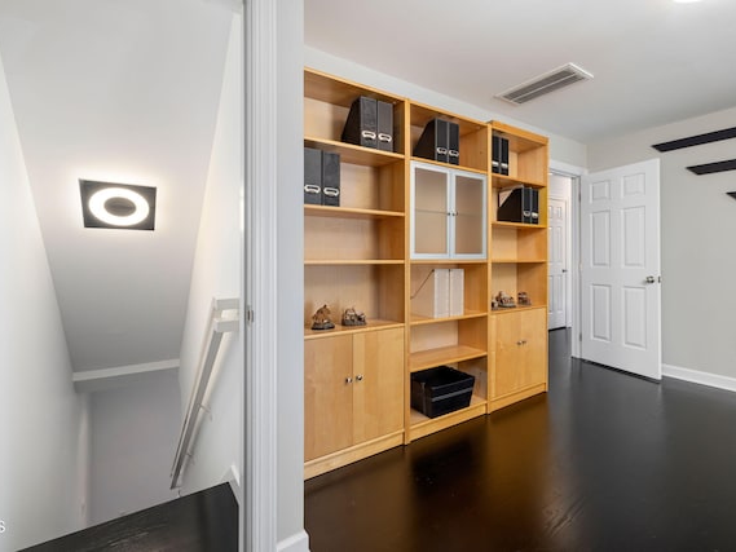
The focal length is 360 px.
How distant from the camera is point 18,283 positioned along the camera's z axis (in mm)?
1873

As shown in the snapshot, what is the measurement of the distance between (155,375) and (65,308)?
1331 mm

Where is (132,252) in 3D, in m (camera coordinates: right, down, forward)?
(-1.73, -0.17, 2.74)

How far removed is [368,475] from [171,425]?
11.0ft

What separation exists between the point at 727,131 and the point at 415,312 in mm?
3209

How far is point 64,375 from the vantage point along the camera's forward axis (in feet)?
9.85

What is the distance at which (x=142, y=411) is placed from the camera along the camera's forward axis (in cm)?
406

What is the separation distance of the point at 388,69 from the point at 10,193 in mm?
2240

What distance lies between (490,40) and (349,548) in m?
2.73

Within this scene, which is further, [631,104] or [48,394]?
[631,104]

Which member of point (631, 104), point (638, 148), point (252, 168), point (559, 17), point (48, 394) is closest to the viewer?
point (252, 168)

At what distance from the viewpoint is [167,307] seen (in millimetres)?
3315

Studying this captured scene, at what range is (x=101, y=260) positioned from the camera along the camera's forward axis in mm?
2691

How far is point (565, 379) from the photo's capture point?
3.48m

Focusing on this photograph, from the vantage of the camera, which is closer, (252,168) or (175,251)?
(252,168)

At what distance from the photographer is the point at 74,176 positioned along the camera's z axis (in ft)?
7.20

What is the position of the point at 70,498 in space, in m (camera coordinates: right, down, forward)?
(-2.20, 1.65, 2.76)

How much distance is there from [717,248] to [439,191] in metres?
2.76

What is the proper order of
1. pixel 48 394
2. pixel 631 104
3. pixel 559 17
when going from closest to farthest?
pixel 559 17 → pixel 48 394 → pixel 631 104

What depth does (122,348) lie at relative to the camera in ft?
11.8

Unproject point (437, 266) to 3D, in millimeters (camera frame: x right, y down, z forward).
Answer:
(546, -70, 2819)

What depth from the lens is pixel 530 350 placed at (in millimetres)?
3020

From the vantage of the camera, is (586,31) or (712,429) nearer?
(586,31)
